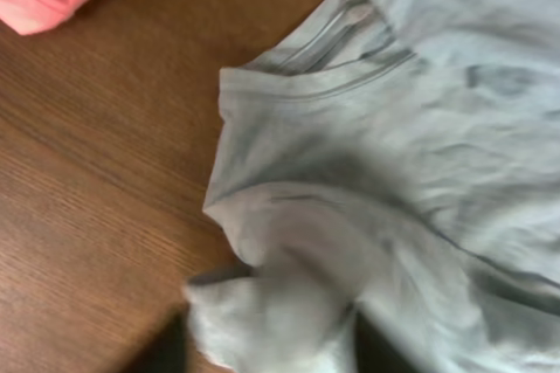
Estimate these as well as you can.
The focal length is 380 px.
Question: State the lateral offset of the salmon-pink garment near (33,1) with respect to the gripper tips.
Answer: 118 millimeters to the left

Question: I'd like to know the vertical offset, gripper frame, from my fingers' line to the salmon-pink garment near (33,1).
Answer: 73 millimeters up

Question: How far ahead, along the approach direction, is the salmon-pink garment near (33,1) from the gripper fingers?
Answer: roughly 137 millimeters

